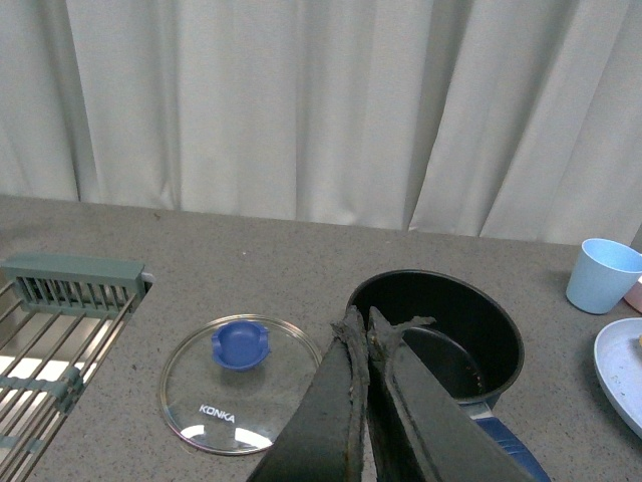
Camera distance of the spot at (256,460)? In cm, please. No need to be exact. 35 cm
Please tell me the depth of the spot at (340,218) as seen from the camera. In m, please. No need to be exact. 0.71 m
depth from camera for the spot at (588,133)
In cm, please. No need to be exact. 60 cm
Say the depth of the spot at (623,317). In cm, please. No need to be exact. 54 cm
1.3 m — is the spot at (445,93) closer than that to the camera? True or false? true
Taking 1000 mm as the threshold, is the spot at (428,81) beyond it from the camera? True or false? false
